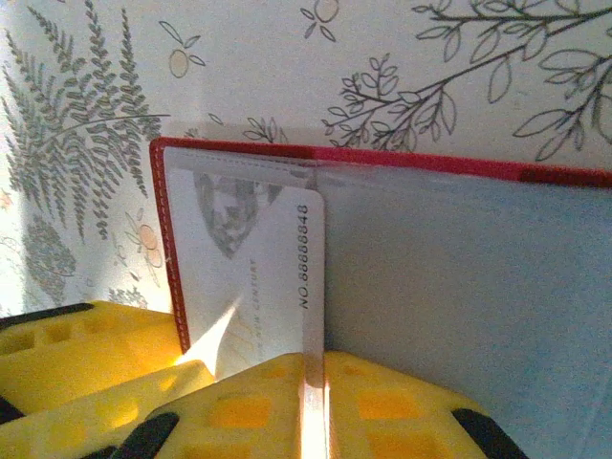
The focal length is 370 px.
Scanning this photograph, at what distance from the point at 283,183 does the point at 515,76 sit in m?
0.05

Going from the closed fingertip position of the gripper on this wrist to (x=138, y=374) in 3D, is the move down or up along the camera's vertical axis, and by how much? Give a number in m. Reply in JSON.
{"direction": "down", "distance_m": 0.018}

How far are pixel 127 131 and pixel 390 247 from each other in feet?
0.35

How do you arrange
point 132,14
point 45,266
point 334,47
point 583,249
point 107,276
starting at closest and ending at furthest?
1. point 583,249
2. point 334,47
3. point 132,14
4. point 107,276
5. point 45,266

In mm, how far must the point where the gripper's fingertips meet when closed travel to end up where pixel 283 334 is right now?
13

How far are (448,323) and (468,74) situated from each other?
0.05m

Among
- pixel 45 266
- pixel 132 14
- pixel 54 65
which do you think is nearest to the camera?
pixel 132 14

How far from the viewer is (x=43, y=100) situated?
166 millimetres

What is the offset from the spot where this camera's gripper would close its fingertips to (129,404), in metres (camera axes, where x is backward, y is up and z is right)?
(-0.009, -0.013, -0.051)

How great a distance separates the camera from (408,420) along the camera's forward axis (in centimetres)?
6.2

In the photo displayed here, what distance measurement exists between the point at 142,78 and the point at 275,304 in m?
0.09

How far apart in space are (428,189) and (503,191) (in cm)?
1.3

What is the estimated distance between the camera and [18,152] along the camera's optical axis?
0.649 feet

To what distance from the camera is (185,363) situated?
0.12 m

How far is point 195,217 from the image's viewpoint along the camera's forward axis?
10.9 centimetres

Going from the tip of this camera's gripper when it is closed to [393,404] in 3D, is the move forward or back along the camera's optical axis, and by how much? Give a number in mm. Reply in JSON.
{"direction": "back", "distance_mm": 22}

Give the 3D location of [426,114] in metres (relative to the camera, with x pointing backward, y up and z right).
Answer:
(-0.073, 0.023, 0.023)

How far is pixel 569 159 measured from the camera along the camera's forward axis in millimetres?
62

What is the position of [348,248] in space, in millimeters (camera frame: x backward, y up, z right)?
(-84, -4, 9)

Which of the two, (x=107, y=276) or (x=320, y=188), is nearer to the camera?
(x=320, y=188)

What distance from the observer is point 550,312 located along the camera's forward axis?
0.07 m

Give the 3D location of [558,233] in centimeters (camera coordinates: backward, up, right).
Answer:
(-6.2, -0.1, 4.2)

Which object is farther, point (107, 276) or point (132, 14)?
point (107, 276)

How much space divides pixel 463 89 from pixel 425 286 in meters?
0.04

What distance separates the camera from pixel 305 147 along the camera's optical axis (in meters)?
0.09

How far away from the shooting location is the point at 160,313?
142 mm

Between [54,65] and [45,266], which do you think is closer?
[54,65]
